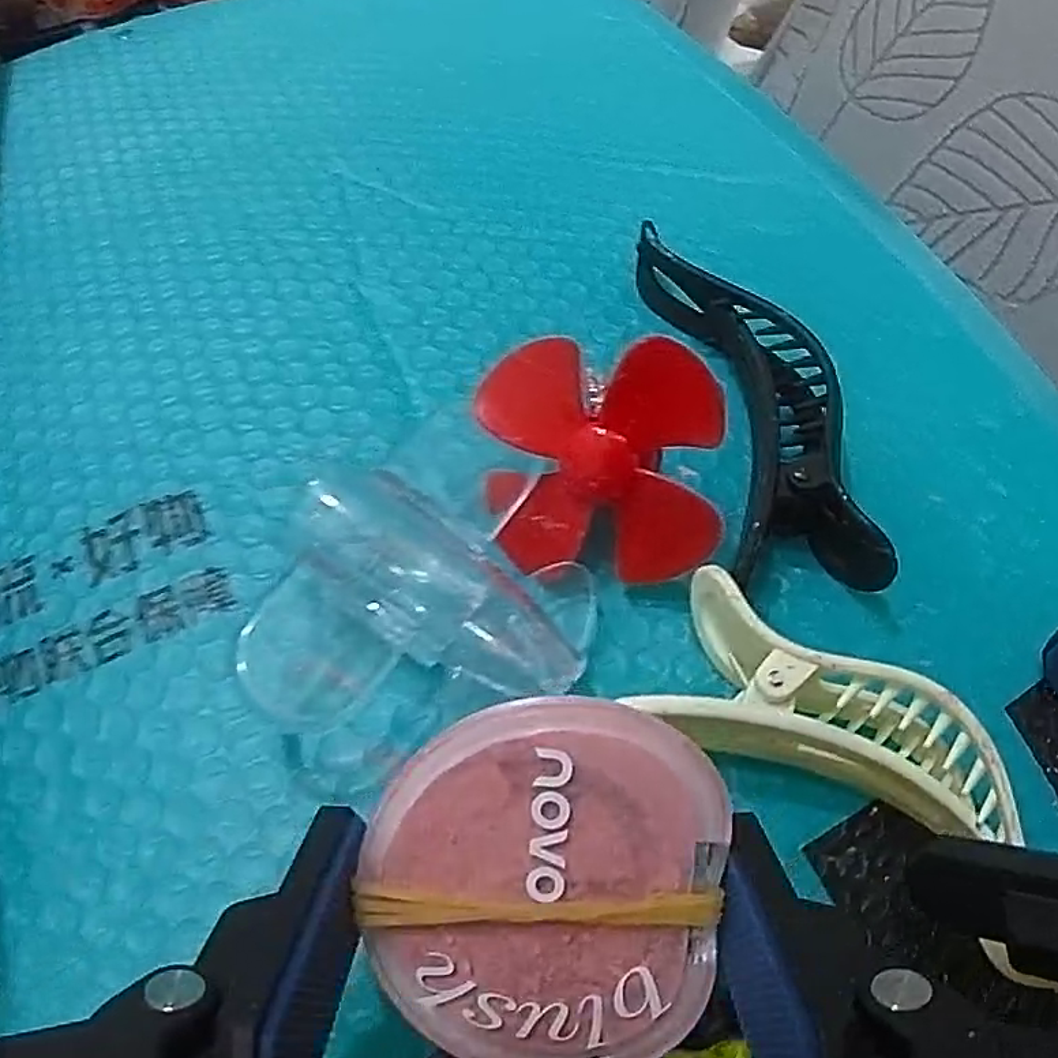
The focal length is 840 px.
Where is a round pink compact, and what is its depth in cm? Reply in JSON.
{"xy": [543, 805], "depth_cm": 10.7}
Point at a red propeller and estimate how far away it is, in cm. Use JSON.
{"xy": [664, 398], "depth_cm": 15.0}
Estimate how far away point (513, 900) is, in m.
0.105
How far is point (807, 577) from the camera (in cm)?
17.5
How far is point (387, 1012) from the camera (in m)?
0.128
